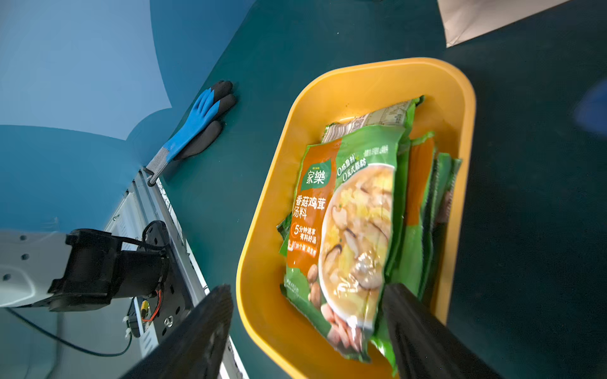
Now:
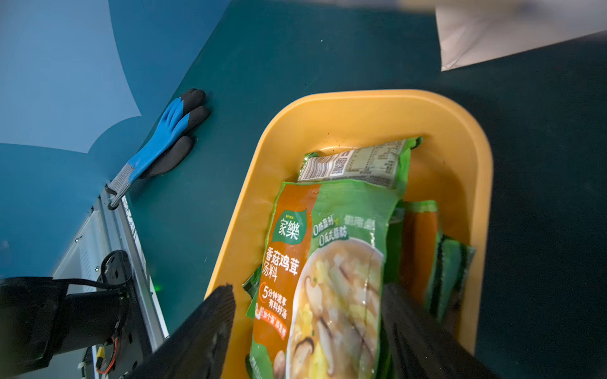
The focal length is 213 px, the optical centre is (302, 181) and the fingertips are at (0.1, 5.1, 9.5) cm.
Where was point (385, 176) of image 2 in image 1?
[396, 124]
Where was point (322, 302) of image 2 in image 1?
[347, 218]
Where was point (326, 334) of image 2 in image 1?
[351, 236]
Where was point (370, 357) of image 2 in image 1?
[386, 238]
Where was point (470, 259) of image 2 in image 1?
[457, 167]
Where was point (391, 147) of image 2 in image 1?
[400, 105]
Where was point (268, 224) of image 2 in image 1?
[296, 179]
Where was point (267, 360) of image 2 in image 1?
[301, 275]
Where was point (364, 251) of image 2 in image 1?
[379, 170]
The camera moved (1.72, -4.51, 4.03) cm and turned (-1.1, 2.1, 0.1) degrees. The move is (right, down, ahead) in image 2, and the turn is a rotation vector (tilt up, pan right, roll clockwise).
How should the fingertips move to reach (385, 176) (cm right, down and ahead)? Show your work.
Match in image 1: (396, 124)
Lens distortion: small, but non-square pixels can throw off triangulation
Depth ≈ 14.6 cm
Right of the camera = (x − centre x) × depth / focal length = (385 − 302) × 14.6 / 213 = 5.7 cm
Down from the camera = (y − centre y) × depth / focal length = (176 − 181) × 14.6 / 213 = -0.3 cm
Offset = (right, down, depth) − fingertips = (5.7, -0.3, 14.6) − (0.1, 5.1, 9.5) = (5.6, -5.4, 5.1) cm
Between the fingers? no
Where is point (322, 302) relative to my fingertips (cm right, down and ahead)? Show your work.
Match in image 1: (347, 218)
Lens distortion: small
Corrected for the turn = (347, 218) rotated by (1.1, -2.1, -0.1) degrees = (339, 213)
Parallax in y = 213 − 302 = -89 px
Pixels from centre = 213 − 181 = 32 px
Depth = (focal length × move down − pixels from centre × move ahead) / parallax = (213 × (-4.51) − 32 × 4.03) / (-89) = (-960.63 − 128.96) / (-89) = -1089.59 / (-89) = 12.2 cm
Right of the camera ≈ 1.1 cm
Down from the camera ≈ 6.5 cm
Offset = (right, down, depth) − fingertips = (1.1, 6.5, 12.2) − (0.1, 5.1, 9.5) = (1.0, 1.4, 2.7) cm
Between the fingers? no
